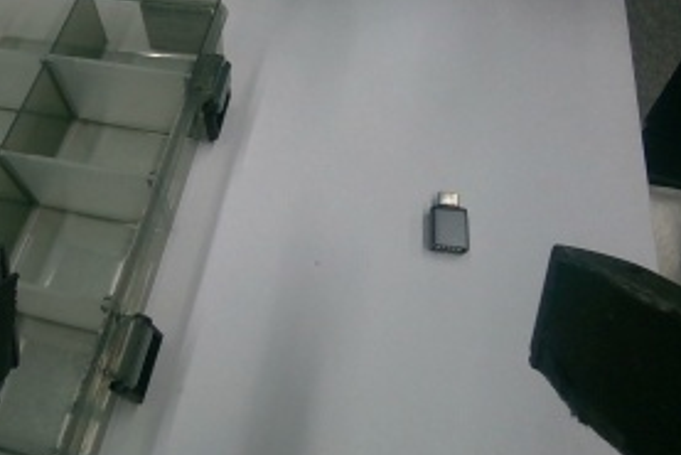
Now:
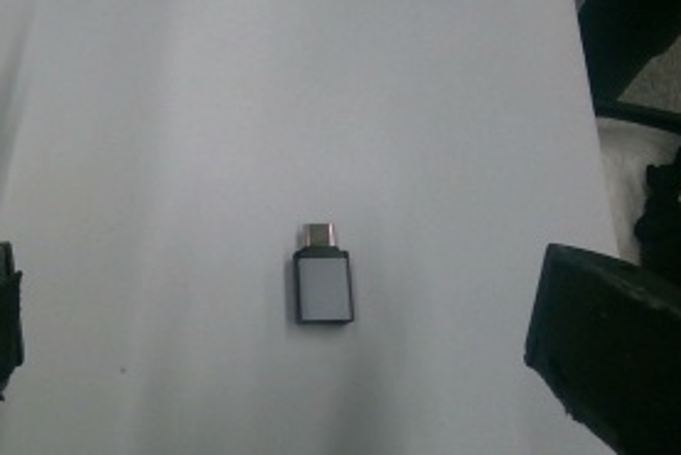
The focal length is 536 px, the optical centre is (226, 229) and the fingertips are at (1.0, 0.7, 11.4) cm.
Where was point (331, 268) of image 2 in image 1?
[455, 218]
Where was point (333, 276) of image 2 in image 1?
[456, 222]
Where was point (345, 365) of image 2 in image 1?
[461, 279]
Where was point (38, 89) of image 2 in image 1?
[269, 96]
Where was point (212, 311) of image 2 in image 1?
[375, 236]
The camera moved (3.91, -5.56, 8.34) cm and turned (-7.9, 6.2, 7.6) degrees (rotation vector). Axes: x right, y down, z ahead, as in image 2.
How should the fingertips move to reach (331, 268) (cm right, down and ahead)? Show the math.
Same point in image 1: (455, 218)
Lens distortion: small
Without the rotation = (455, 218) rotated by (7.9, -6.2, -7.6) degrees = (384, 119)
Shift in y = 119 - 268 = -149 px
Pixels from centre = 119 - 229 = -110 px
Depth = (focal length * move down - pixels from centre * move ahead) / shift = (536 * (-5.56) - (-110) * 8.34) / (-149) = (-2980.16 - (-917.4)) / (-149) = -2062.76 / (-149) = 13.8 cm
Right of the camera = (x - centre x) * depth / focal length = (331 - 226) * 13.8 / 536 = 2.7 cm
Down from the camera = (y - centre y) * depth / focal length = (268 - 229) * 13.8 / 536 = 1.0 cm
From the fingertips = (right, down, depth) - fingertips = (2.7, 1.0, 13.8) - (1.0, 0.7, 11.4) = (1.7, 0.3, 2.4) cm
Would the fingertips close on that exact spot? no
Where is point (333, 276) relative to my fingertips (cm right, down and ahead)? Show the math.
Same point in image 1: (456, 222)
Lens distortion: small
Without the rotation = (456, 222) rotated by (7.9, -6.2, -7.6) degrees = (385, 123)
Shift in y = 123 - 276 = -153 px
Pixels from centre = 123 - 229 = -106 px
Depth = (focal length * move down - pixels from centre * move ahead) / shift = (536 * (-5.56) - (-106) * 8.34) / (-153) = (-2980.16 - (-884.04)) / (-153) = -2096.12 / (-153) = 13.7 cm
Right of the camera = (x - centre x) * depth / focal length = (333 - 226) * 13.7 / 536 = 2.7 cm
Down from the camera = (y - centre y) * depth / focal length = (276 - 229) * 13.7 / 536 = 1.2 cm
From the fingertips = (right, down, depth) - fingertips = (2.7, 1.2, 13.7) - (1.0, 0.7, 11.4) = (1.7, 0.5, 2.3) cm
Would the fingertips close on that exact spot? no
